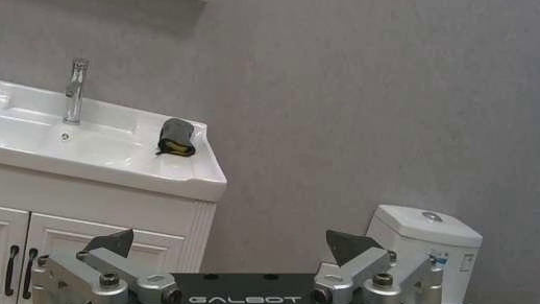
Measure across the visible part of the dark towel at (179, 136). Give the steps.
Physical size ≈ 9.0 cm
Endpoints: (160, 135), (191, 138)
Size in the image = √((191 − 160)² + (138 − 135)²) = 31 px
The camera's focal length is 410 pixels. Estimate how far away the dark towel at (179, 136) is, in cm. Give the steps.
Depth = focal length × physical size ÷ size in the image = 410 × 9.0 ÷ 31 = 119.0 cm
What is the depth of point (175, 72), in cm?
124.8
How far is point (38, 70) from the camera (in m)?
1.20
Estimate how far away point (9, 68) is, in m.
1.18
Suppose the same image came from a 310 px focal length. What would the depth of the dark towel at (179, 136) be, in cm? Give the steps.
Depth = focal length × physical size ÷ size in the image = 310 × 9.0 ÷ 31 = 90.0 cm
